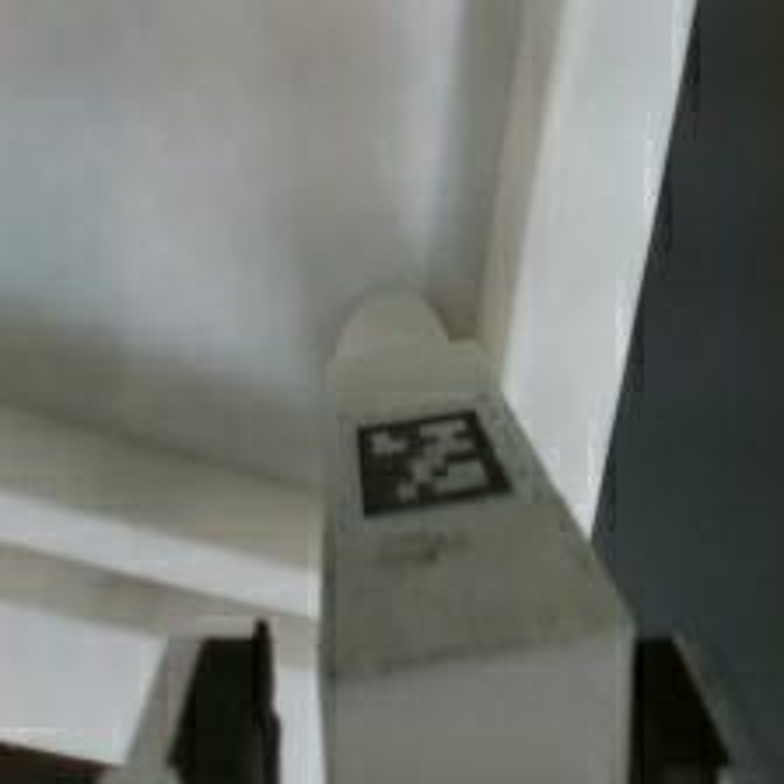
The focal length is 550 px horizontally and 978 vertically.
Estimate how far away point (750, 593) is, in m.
0.173
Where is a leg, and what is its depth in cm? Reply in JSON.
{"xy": [439, 526], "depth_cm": 7.2}
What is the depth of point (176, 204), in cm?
13.0
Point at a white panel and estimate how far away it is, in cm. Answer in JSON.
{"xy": [194, 246], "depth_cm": 13.2}
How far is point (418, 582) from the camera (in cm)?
6.5
